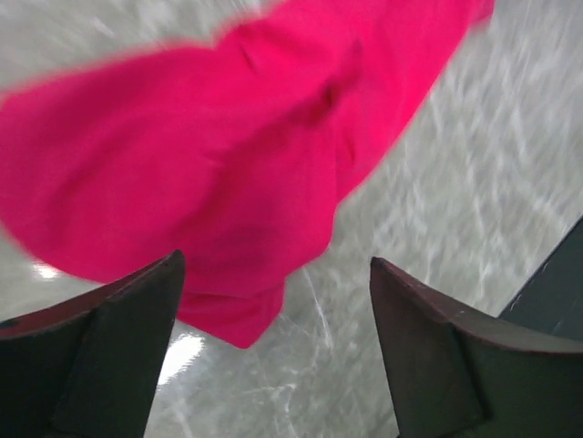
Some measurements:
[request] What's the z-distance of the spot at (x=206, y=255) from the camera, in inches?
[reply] 9.7in
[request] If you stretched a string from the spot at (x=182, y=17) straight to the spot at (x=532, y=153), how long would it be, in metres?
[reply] 0.385m
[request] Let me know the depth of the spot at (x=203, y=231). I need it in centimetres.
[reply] 24.8cm
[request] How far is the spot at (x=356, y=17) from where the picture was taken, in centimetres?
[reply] 29.5cm
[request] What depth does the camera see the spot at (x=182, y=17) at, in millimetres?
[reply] 275mm
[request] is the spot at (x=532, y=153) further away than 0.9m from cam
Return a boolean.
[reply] False
